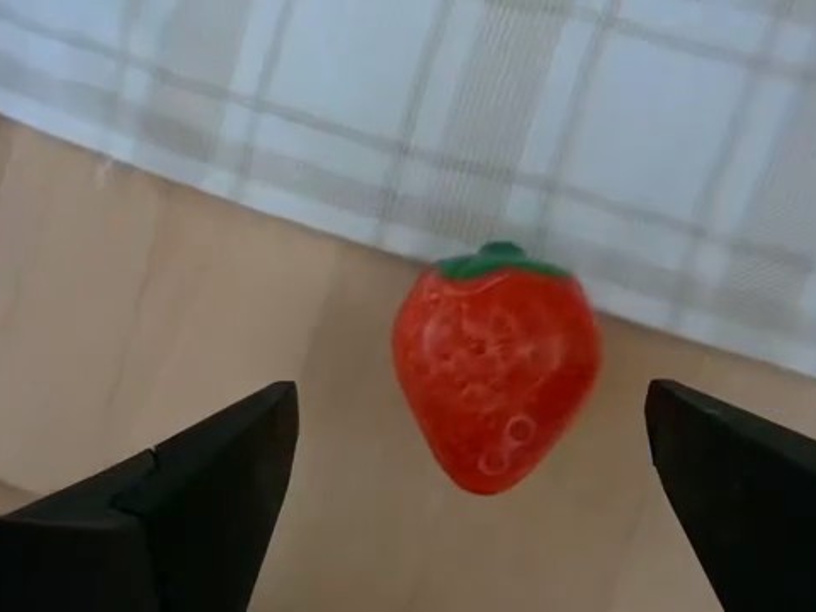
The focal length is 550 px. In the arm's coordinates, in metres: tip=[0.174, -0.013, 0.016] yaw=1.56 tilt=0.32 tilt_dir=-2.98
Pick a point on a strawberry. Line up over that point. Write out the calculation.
Strawberry: pixel (493, 390)
Spot straight below the gripper: (458, 407)
Gap right in the picture ≈ 0.006 m
Gap up in the picture ≈ 0.006 m
Picture right, in the arm's axes = (cos(yaw), sin(yaw)) = (cos(1.56), sin(1.56)) = (0.011, 1.000)
Picture up, in the arm's axes = (-sin(yaw), cos(yaw)) = (-1.000, 0.011)
Move = gap right × picture right + gap up × picture up = 0.006 × (0.011, 1.000) + 0.006 × (-1.000, 0.011) = (-0.006, 0.006) m
Goal = tip + move = (0.174, -0.013) + (-0.006, 0.006) = (0.168, -0.007) m
Distance to move = √((-0.006)² + 0.006²) = 0.008 m
Already lined up (within 0.02 m)? 0.008 < 0.02, so yes
